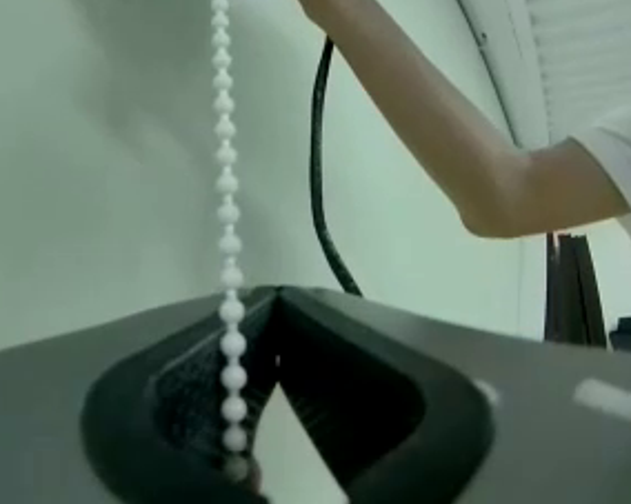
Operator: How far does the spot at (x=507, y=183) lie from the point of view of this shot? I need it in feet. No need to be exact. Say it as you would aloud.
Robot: One foot
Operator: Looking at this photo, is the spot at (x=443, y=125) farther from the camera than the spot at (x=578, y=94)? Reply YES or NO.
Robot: NO
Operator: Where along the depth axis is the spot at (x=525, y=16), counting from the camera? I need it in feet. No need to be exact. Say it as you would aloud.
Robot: Five feet
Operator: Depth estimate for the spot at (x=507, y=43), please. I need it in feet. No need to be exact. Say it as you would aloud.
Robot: Five feet
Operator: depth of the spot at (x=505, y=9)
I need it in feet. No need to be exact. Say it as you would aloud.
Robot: Four feet
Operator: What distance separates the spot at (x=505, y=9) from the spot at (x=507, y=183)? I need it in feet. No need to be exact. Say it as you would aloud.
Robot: Five feet
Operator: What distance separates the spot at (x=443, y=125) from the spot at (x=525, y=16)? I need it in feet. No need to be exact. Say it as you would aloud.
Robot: Six feet
